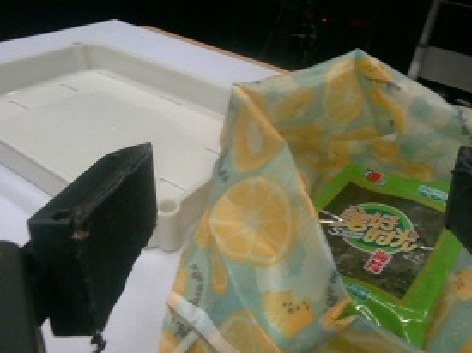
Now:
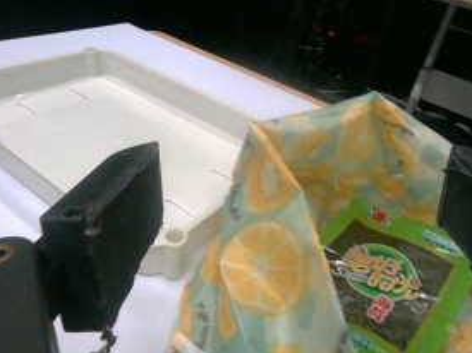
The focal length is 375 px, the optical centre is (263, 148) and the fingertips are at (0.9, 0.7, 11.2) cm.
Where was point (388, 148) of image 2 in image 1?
[377, 107]
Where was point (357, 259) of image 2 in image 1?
[353, 218]
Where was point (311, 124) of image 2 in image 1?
[294, 83]
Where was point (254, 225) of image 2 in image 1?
[241, 182]
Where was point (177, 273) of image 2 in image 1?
[174, 245]
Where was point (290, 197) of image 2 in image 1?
[275, 152]
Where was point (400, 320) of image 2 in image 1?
[398, 270]
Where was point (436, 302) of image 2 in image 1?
[433, 251]
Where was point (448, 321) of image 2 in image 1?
[446, 268]
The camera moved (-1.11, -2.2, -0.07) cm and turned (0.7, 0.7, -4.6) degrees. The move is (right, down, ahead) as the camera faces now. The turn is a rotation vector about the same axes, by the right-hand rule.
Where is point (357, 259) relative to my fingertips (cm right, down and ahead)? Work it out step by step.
In image 1: (353, 218)
Lens distortion: small
Corrected for the turn = (353, 218) rotated by (-0.7, -0.7, 4.6) degrees = (342, 229)
Disparity in y = 229 - 259 = -30 px
Pixels from centre = 229 - 148 = 81 px
Depth = (focal length × move down - pixels from centre × move ahead) / disparity = (375 × (-2.2) - 81 × (-0.07)) / (-30) = (-825 - (-5.67)) / (-30) = -819.33 / (-30) = 27.3 cm
Right of the camera = (x - centre x) × depth / focal length = (357 - 263) × 27.3 / 375 = 6.8 cm
Down from the camera = (y - centre y) × depth / focal length = (259 - 148) × 27.3 / 375 = 8.1 cm
Offset = (right, down, depth) - fingertips = (6.8, 8.1, 27.3) - (0.9, 0.7, 11.2) = (5.9, 7.4, 16.1) cm
If I closed now, would that point be between the fingertips? no
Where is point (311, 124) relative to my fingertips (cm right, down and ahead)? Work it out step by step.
In image 1: (294, 83)
Lens distortion: small
Corrected for the turn = (294, 83) rotated by (-0.7, -0.7, 4.6) degrees = (294, 90)
Disparity in y = 90 - 124 = -34 px
Pixels from centre = 90 - 148 = -58 px
Depth = (focal length × move down - pixels from centre × move ahead) / disparity = (375 × (-2.2) - (-58) × (-0.07)) / (-34) = (-825 - 4.06) / (-34) = -829.06 / (-34) = 24.4 cm
Right of the camera = (x - centre x) × depth / focal length = (311 - 263) × 24.4 / 375 = 3.1 cm
Down from the camera = (y - centre y) × depth / focal length = (124 - 148) × 24.4 / 375 = -1.6 cm
Offset = (right, down, depth) - fingertips = (3.1, -1.6, 24.4) - (0.9, 0.7, 11.2) = (2.2, -2.3, 13.2) cm
If I closed now, would that point be between the fingertips? no
